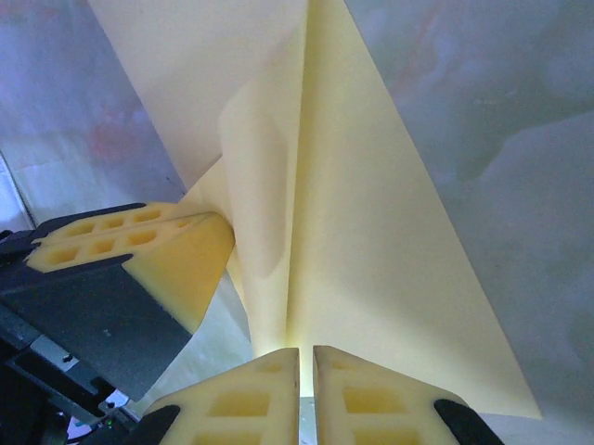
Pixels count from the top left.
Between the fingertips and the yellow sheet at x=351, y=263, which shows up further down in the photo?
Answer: the fingertips
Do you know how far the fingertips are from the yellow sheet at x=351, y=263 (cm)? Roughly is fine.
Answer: 3 cm
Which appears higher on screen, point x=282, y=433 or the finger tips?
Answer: the finger tips
